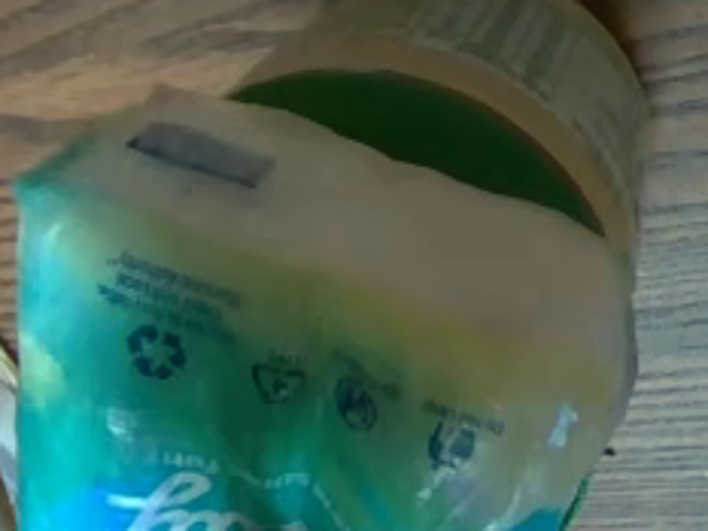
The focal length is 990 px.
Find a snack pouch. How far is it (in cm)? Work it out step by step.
Location: (332, 326)
Edge pixels: (25, 388), (569, 503)
Apparent span = √((569 − 25)² + (503 − 388)²) = 556 px
Actual span ≈ 4.7 cm
Depth = focal length × actual span ÷ apparent span = 990 × 4.7 ÷ 556 = 8.4 cm
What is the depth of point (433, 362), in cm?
7.6
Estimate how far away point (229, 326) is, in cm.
7.9
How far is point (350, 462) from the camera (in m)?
0.080
